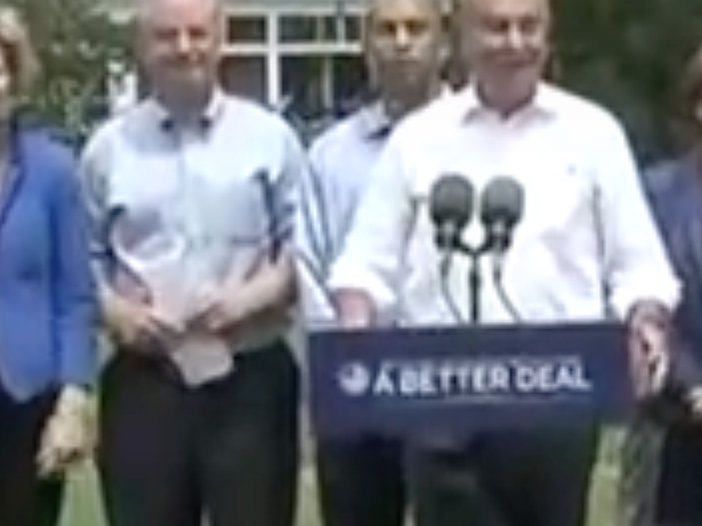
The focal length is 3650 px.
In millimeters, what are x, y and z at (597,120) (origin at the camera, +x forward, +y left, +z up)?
(6340, -428, 247)

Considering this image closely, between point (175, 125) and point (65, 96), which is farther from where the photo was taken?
point (65, 96)

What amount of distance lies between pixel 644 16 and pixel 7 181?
1632cm

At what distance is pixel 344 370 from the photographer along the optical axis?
5.98 m

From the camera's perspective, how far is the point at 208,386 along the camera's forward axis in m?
6.66

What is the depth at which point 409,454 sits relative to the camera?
6130 millimetres

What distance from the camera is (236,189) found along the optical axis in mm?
6674

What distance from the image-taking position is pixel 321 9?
43935mm

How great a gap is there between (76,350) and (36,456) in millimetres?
209

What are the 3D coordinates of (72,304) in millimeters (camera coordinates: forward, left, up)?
(6703, 510, -76)

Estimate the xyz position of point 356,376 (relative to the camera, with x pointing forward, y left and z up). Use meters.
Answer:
(5.98, -0.01, -0.19)

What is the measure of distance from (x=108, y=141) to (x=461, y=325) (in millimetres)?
1038

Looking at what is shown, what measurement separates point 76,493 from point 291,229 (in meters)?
8.96

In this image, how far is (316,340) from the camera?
6.05 meters

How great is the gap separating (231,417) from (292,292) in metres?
0.26

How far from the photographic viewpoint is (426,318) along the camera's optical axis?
6221mm

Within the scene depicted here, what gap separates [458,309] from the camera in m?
6.20

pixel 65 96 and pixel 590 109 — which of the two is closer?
pixel 590 109

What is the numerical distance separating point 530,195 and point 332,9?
123ft

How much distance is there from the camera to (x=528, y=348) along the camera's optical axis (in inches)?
233
